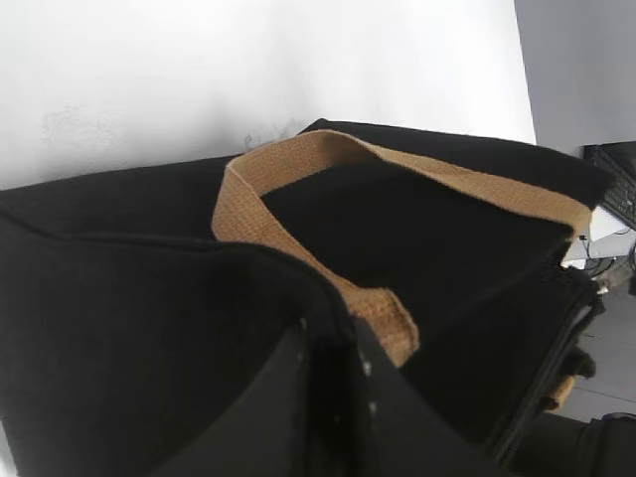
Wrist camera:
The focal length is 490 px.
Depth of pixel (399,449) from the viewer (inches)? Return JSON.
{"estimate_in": 2.8}
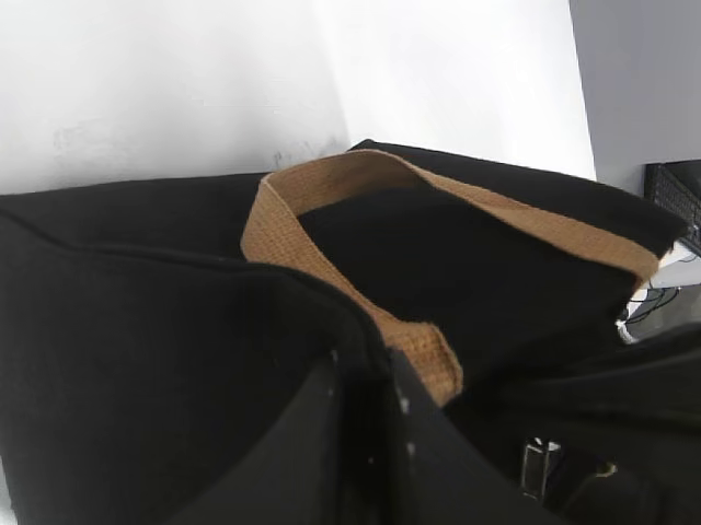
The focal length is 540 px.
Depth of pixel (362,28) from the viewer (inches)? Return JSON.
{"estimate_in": 16.6}
